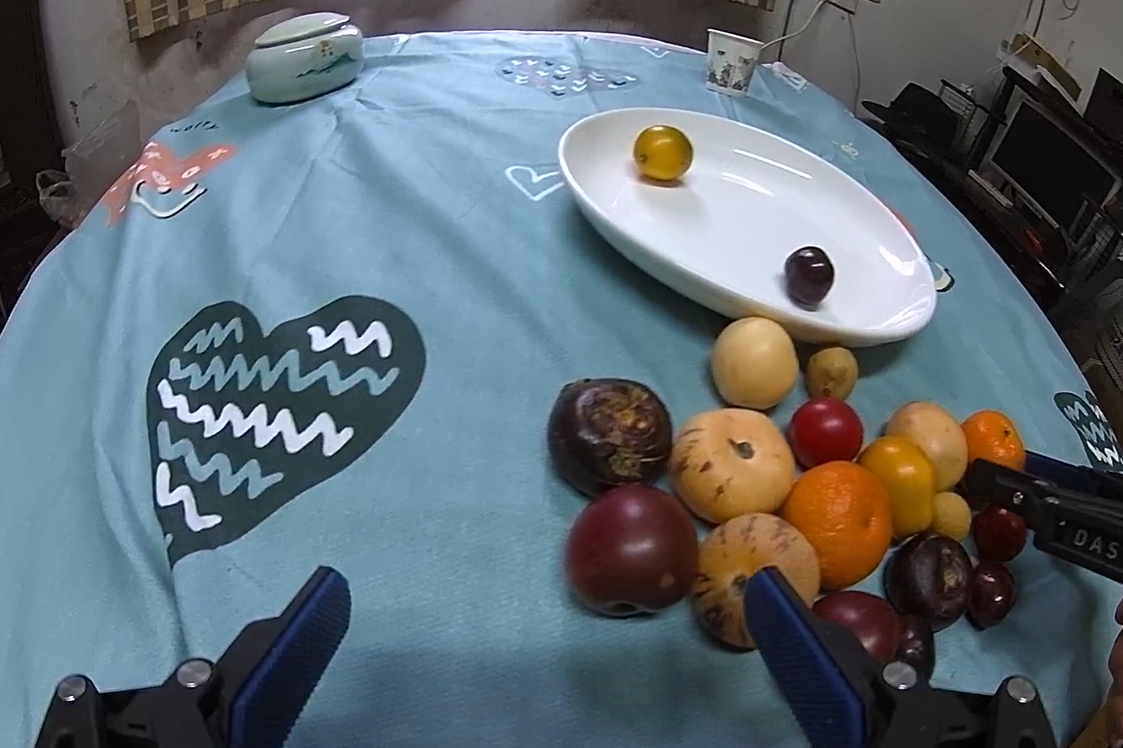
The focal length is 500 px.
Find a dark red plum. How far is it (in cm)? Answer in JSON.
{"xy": [630, 550], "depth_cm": 13.1}
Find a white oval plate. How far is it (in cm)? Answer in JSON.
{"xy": [586, 157], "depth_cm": 28.0}
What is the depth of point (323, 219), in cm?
26.1
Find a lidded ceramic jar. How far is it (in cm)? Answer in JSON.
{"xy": [305, 58], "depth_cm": 35.9}
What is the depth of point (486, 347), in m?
0.21
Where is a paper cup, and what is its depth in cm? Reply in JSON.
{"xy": [730, 58], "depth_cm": 45.0}
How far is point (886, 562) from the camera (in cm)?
16.4
